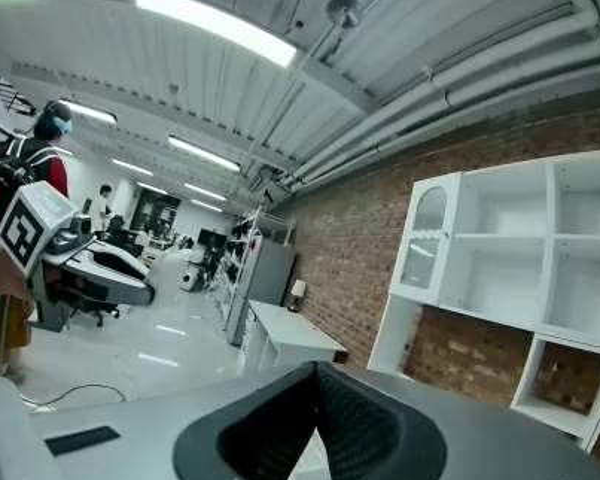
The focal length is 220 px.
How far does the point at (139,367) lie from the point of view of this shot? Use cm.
157.3cm
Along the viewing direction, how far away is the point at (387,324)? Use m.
1.082m
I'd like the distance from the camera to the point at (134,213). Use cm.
466.4cm
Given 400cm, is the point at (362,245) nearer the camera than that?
yes
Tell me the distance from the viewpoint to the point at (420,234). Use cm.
102.4cm
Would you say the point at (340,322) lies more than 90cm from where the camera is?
yes
